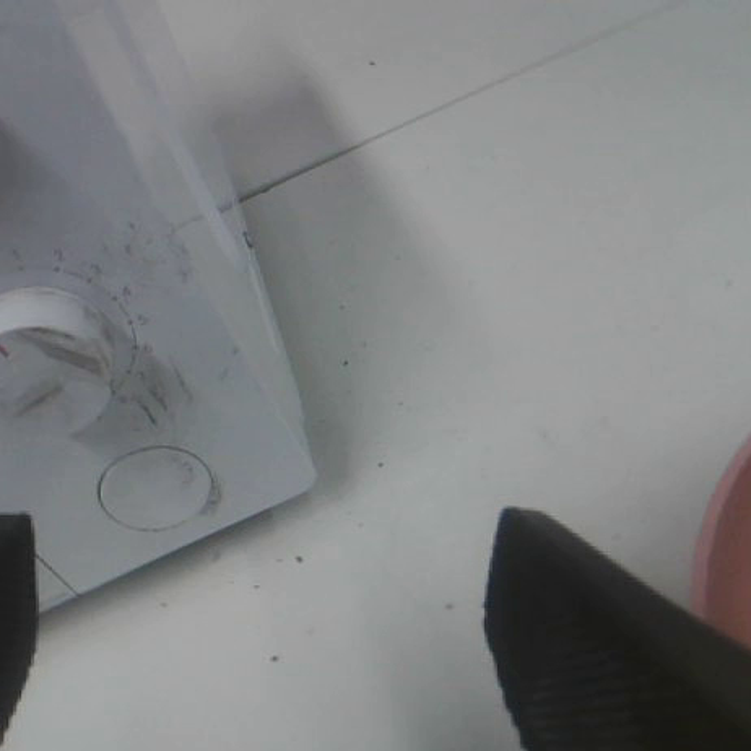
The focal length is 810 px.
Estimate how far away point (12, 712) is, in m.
0.112
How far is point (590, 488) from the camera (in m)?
0.244
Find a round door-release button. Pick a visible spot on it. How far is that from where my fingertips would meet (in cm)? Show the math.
Where the fingertips would meet: at (260, 569), depth: about 12.0 cm
Round door-release button: at (158, 485), depth: about 25.4 cm
Forward = object depth - fingertip depth = 25.4 - 12.0 = 13.4 cm
Right of the fingertips: about -3.2 cm
Down from the fingertips: about 0.8 cm
Straight-line distance = sqrt(forward^2 + right^2 + down^2) = sqrt(13.4^2 + (-3.2)^2 + 0.8^2) = 13.8 cm
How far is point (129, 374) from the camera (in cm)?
22.7
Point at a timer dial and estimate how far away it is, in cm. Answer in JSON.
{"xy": [41, 360], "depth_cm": 20.1}
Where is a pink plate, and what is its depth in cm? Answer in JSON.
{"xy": [746, 538], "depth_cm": 19.3}
